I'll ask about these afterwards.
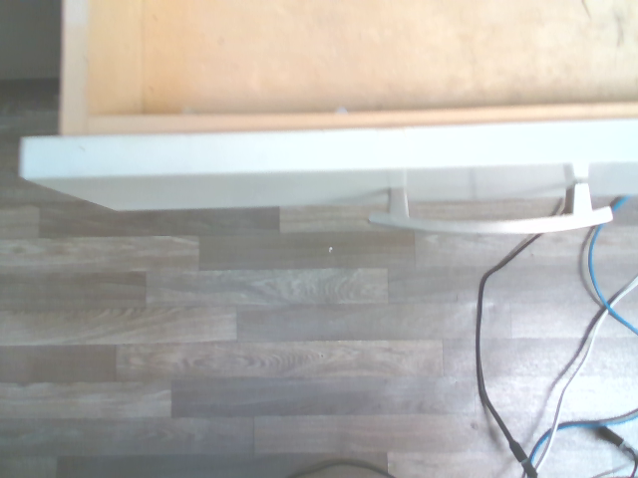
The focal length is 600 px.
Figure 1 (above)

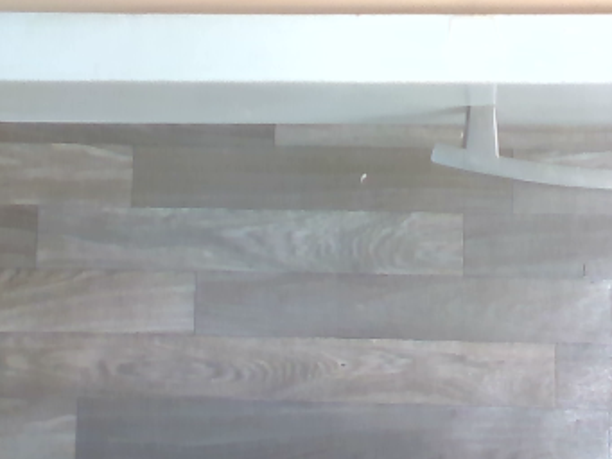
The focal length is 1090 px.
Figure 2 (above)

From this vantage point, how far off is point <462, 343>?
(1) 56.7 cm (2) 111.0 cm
(2) 111.0 cm
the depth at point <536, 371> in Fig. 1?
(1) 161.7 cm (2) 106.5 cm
(2) 106.5 cm
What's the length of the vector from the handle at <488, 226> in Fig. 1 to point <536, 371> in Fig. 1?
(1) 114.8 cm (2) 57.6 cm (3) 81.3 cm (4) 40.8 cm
(3) 81.3 cm
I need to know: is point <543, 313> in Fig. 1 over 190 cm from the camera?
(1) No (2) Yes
(1) No
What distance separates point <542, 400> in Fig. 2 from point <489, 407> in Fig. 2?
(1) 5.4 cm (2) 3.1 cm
(1) 5.4 cm
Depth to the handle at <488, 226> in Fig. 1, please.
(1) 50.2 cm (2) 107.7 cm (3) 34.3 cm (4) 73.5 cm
(3) 34.3 cm
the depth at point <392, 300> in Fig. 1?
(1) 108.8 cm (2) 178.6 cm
(1) 108.8 cm
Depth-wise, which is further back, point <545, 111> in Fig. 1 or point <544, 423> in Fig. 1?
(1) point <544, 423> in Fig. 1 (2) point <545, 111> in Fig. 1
(1) point <544, 423> in Fig. 1
